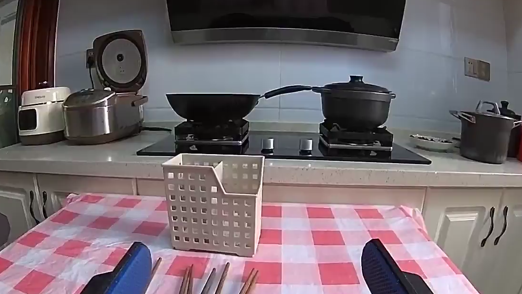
Q: in this photo, which way does the rice cooker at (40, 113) have to slide to end up at the basket at (214, 195): right or left?
A: right
Q: If a person carried the basket at (214, 195) to the rice cooker, would they be moving it farther from the camera or closer to the camera?
A: farther
Q: Does the basket at (214, 195) measure under 7cm across?
A: No.
Q: Assuming the basket at (214, 195) stays put, should the rice cooker be carried down or up in the picture to reach it?
A: down
